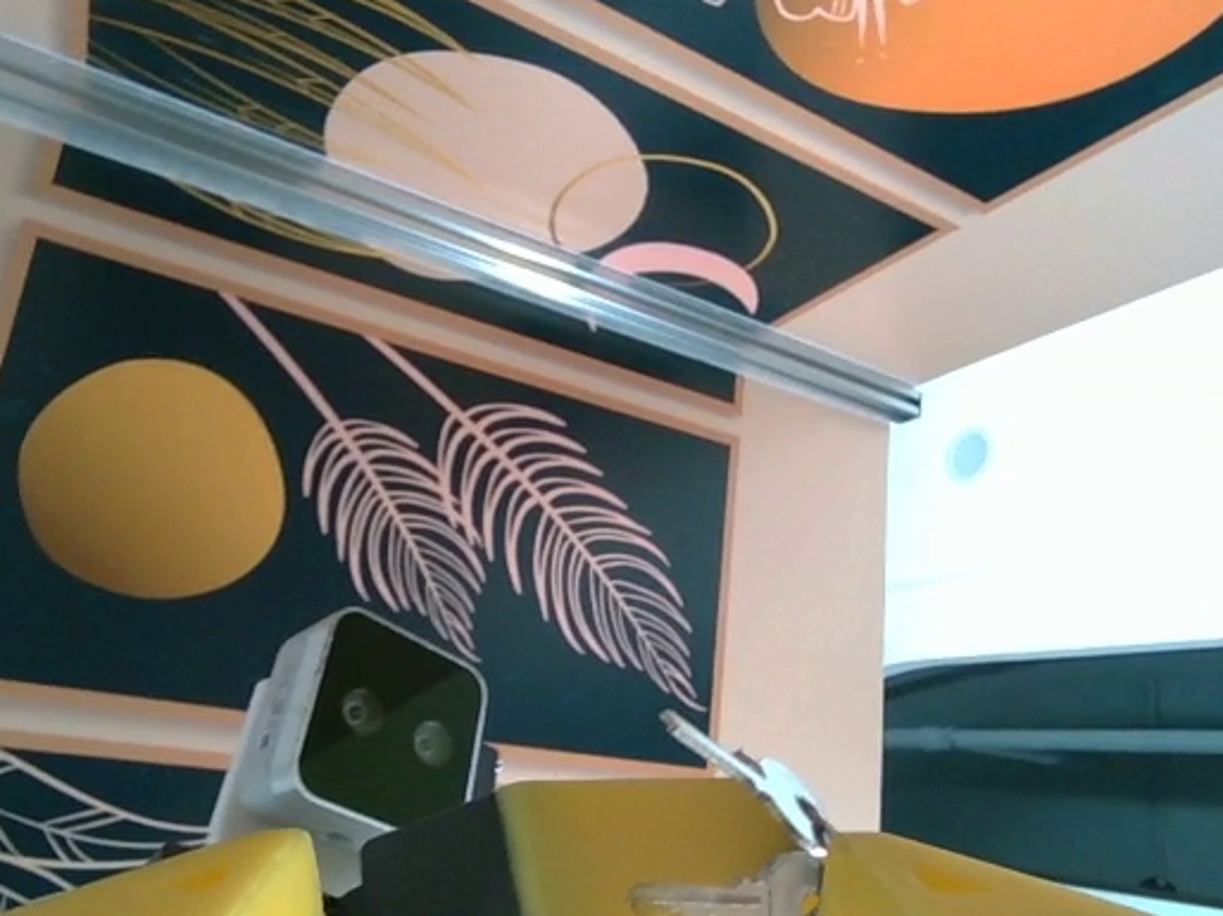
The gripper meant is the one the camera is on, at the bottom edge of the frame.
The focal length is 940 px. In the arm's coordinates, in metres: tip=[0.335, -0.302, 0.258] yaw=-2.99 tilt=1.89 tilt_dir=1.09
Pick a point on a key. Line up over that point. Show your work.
Key: pixel (734, 905)
Going straight down, the gripper lands at: (571, 873)
Offset right in the image ~ -0.007 m, ignoring height (the point only appears right of the landing spot because of the viewpoint)
Offset up in the image ~ 0.003 m
Image right, in the arm's axes = (cos(yaw), sin(yaw)) = (cos(-2.99), sin(-2.99)) = (-0.989, -0.151)
Image up, in the arm's axes = (-sin(yaw), cos(yaw)) = (0.151, -0.989)
Move = offset right * image right + offset up * image up = -0.007 * (-0.989, -0.151) + 0.003 * (0.151, -0.989) = (0.007, -0.002) m
New position = tip + move = (0.335, -0.302) + (0.007, -0.002) = (0.342, -0.304) m
Distance to move = sqrt(0.007**2 + (-0.002)**2) = 0.007 m
Lined up before the move (within 0.02 m)? 0.007 < 0.02, so yes
